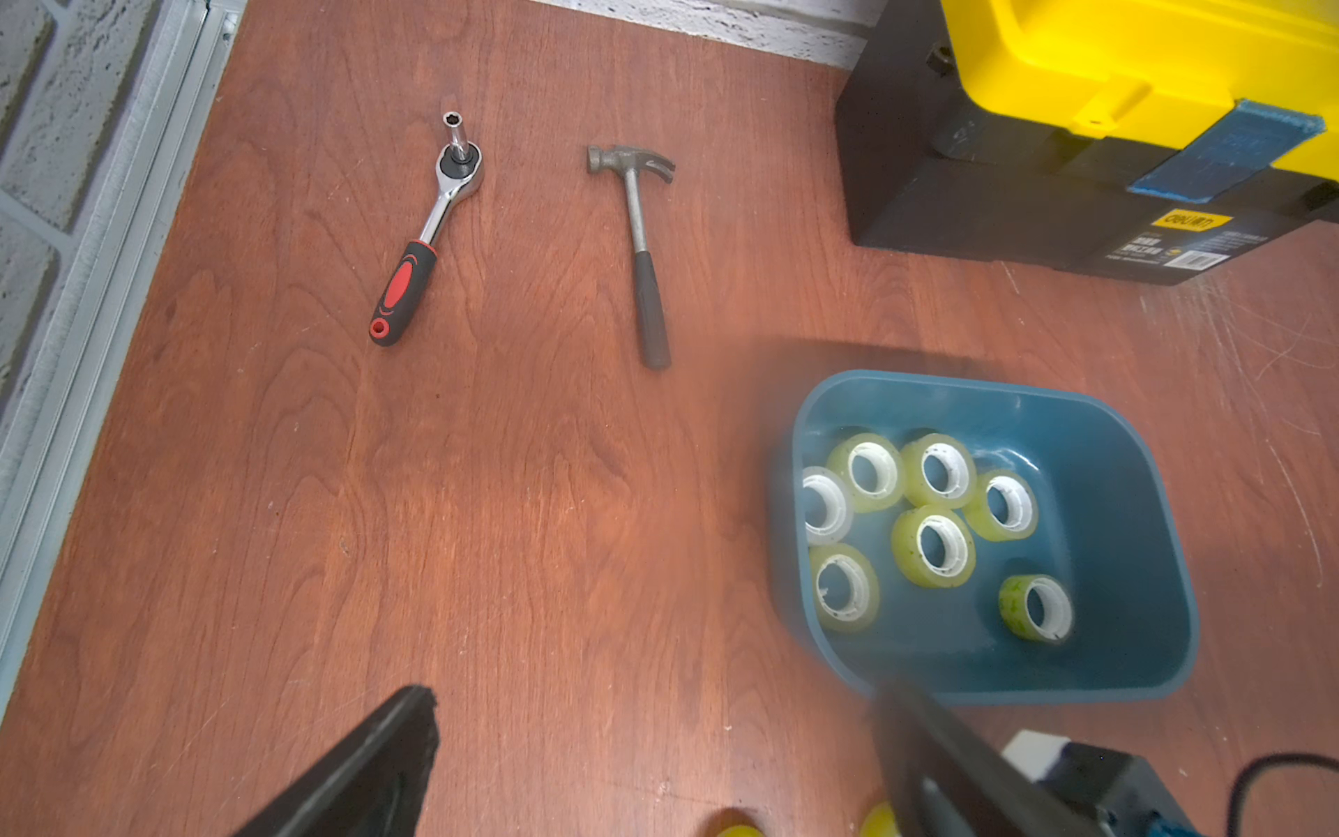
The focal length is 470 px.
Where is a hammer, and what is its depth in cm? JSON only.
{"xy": [625, 158], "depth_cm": 35.3}
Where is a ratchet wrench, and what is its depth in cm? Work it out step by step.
Pixel: (457, 161)
Opposite edges: (393, 343), (465, 138)
Size in the image = sqrt((465 - 393)**2 + (343 - 138)**2) = 217 px
Real size ~ 14.5 cm
Distance = focal length * real size / size in the image = 470 * 14.5 / 217 = 31.4 cm
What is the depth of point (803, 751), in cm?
27.6
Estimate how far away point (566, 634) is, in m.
0.271
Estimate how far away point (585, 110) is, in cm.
37.8
